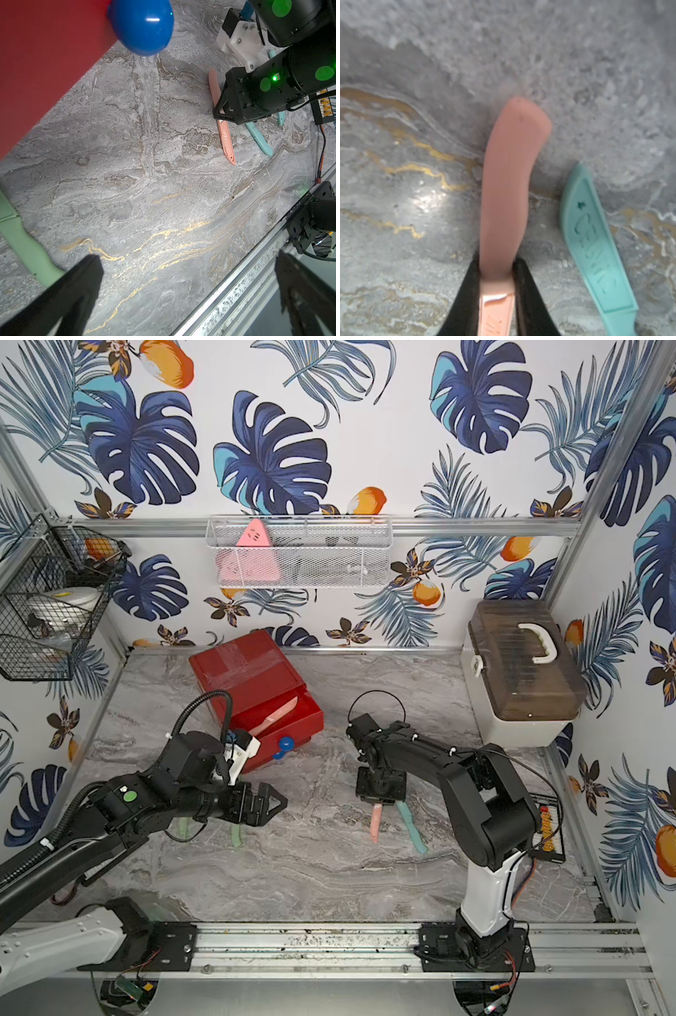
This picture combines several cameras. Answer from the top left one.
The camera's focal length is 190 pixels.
The gripper's remaining advance to be level with the green knife near (12, 223) is 8.1 cm.
